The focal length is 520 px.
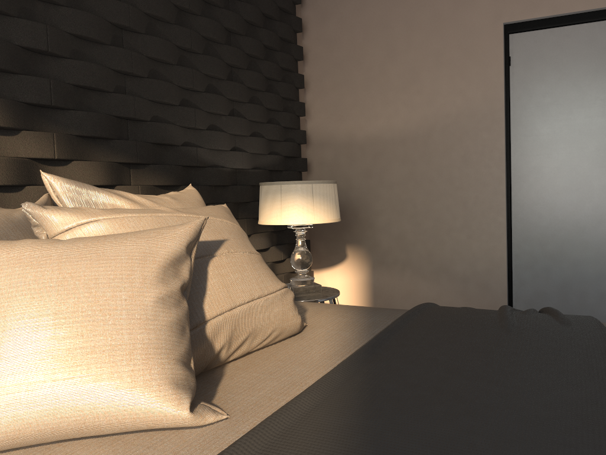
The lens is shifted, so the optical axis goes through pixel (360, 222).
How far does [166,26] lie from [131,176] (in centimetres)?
78

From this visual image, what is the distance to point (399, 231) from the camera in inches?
147

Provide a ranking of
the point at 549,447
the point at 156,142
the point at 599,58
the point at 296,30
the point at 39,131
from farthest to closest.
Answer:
the point at 296,30
the point at 599,58
the point at 156,142
the point at 39,131
the point at 549,447

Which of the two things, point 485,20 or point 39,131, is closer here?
point 39,131

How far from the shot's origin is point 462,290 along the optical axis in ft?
11.7

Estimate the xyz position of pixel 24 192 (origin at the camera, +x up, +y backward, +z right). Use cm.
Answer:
(11, -188, -121)

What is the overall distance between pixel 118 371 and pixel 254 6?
9.17 ft

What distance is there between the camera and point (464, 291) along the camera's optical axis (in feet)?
11.7

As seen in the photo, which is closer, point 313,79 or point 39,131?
point 39,131

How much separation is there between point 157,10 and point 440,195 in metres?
2.05

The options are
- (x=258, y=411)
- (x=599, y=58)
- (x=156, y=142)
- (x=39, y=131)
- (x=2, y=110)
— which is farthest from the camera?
(x=599, y=58)

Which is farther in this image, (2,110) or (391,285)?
(391,285)

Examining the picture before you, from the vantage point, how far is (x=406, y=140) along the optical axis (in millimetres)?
3655

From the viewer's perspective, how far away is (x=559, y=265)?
3.36m

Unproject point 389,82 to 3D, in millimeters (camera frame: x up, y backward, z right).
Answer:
(986, -3679, 205)

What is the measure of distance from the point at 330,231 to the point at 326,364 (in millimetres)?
2681

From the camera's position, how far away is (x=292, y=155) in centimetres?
360

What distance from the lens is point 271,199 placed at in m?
2.75

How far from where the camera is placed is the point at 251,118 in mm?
3171

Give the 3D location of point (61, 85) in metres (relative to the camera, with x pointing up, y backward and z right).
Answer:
(0.52, -2.00, -1.15)

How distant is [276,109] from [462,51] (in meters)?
1.30

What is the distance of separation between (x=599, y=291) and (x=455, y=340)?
2265 mm

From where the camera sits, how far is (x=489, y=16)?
338 centimetres
